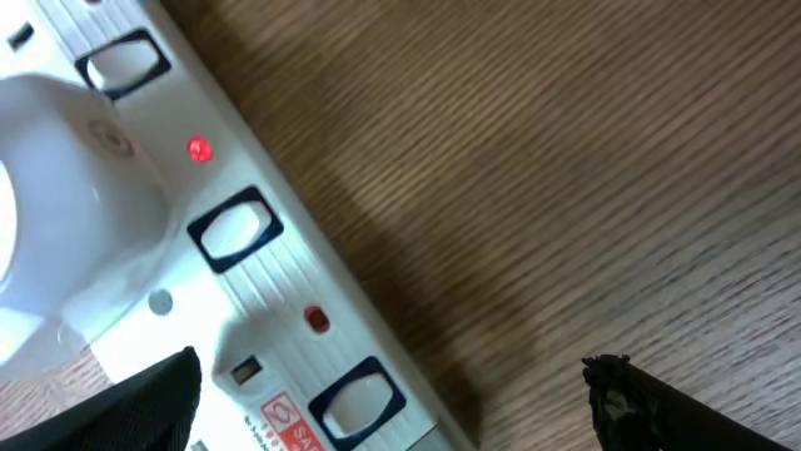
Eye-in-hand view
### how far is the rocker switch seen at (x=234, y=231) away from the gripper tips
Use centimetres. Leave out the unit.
5.5

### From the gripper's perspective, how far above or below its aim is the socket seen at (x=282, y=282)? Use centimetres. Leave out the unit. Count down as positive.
-1.4

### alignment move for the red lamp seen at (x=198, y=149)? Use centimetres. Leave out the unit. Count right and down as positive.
-5.3, -4.5

